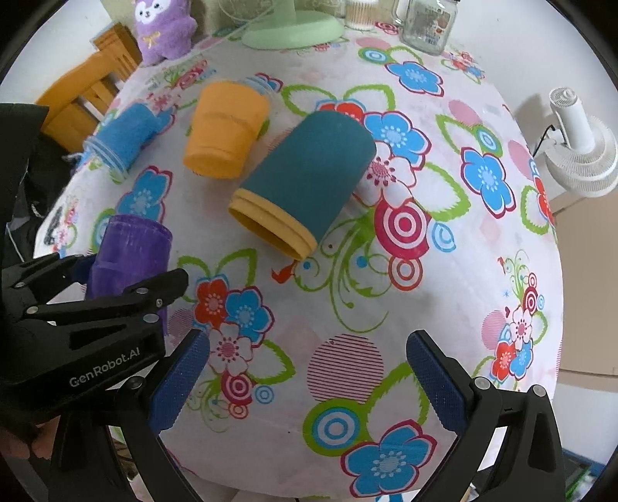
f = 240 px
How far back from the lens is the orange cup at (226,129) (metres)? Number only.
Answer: 0.155
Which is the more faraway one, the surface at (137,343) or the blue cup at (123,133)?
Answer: blue cup at (123,133)
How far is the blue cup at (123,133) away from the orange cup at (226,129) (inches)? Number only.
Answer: 5.8
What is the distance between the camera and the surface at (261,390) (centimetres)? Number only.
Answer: 16.6
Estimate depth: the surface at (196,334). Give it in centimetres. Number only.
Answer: 10.0
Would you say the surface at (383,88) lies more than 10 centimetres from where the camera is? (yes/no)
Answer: yes
